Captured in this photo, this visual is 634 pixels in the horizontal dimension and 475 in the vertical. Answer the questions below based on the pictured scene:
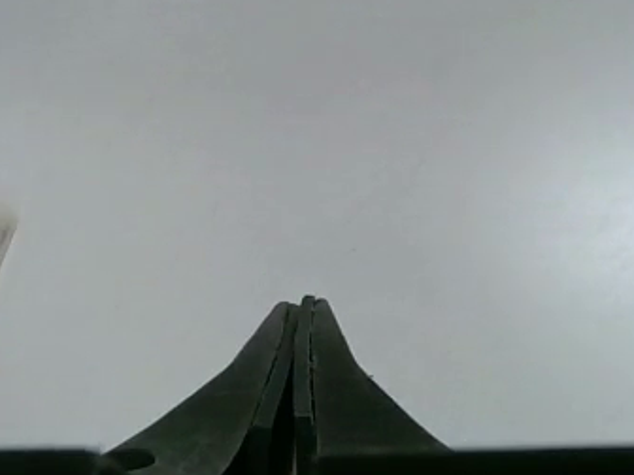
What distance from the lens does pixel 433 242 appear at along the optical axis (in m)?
0.314

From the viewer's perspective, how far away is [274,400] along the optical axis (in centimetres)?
9.3

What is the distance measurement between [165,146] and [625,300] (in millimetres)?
218

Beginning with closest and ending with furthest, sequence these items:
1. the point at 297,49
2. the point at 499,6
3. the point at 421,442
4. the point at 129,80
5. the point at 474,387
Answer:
the point at 421,442 → the point at 474,387 → the point at 499,6 → the point at 297,49 → the point at 129,80

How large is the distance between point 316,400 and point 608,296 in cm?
22.7

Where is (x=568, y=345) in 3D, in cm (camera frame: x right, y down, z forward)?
(9.8, 4.2, 29.0)

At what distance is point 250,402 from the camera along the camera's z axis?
92mm

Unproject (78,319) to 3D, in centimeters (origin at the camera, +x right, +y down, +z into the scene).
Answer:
(-11.3, 3.9, 35.7)

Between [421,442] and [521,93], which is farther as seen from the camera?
[521,93]

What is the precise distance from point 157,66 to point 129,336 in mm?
134

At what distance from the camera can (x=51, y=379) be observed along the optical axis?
35.5 centimetres

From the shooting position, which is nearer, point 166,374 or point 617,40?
point 617,40

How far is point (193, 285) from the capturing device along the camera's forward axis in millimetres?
343

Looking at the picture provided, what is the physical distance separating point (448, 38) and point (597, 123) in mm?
75

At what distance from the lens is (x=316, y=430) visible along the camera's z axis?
8.3 centimetres

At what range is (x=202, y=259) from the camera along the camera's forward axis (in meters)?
0.344

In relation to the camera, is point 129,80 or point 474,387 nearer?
point 474,387

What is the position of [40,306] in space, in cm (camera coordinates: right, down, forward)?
(-13.4, 3.3, 36.4)

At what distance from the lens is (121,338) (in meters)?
0.348

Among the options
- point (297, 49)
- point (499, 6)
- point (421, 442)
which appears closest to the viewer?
point (421, 442)

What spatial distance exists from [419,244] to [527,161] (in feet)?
0.185

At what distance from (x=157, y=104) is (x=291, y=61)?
71mm

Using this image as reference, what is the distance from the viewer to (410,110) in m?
0.328
